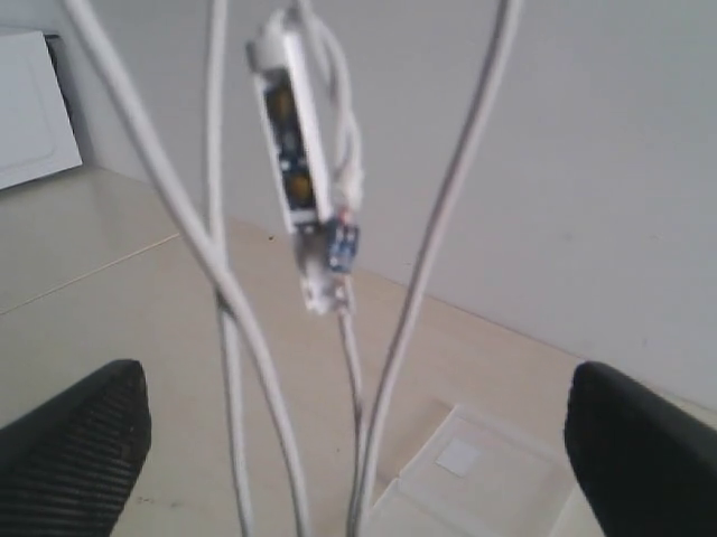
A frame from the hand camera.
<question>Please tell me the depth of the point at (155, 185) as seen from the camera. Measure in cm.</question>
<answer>96.8</answer>
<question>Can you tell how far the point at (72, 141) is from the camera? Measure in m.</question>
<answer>1.068</answer>
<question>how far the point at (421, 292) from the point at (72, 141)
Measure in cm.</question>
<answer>78.9</answer>
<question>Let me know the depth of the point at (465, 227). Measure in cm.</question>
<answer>57.6</answer>
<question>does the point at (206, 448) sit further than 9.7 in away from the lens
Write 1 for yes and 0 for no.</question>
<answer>1</answer>
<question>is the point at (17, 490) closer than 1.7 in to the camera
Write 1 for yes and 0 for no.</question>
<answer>0</answer>
